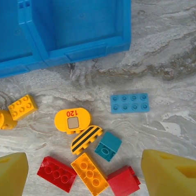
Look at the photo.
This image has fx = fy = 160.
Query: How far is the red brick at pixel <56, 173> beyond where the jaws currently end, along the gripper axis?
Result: Around 12.1 cm forward.
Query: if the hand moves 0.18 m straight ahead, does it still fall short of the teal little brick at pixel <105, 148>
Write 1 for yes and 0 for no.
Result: 0
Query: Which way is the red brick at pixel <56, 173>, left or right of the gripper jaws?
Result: I'd say left.
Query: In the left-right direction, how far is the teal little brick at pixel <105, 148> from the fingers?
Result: For the teal little brick at pixel <105, 148>: 3.8 cm right.
